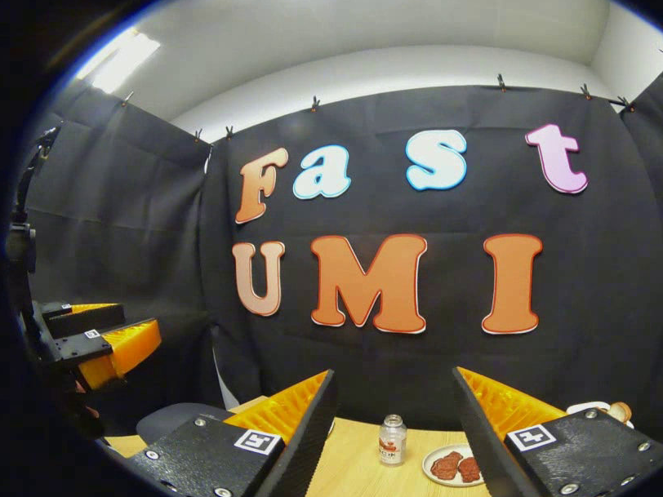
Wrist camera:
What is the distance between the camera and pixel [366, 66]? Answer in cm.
Somewhere near 125.4 cm.
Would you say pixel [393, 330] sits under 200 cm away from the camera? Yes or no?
Yes.
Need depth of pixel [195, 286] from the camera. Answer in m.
I'd estimate 1.084 m.
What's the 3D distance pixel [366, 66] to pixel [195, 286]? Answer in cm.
Looks like 166.3 cm.
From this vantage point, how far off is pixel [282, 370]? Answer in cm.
It's 86.5 cm away.
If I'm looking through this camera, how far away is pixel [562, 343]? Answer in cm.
Estimated at 45.9 cm.
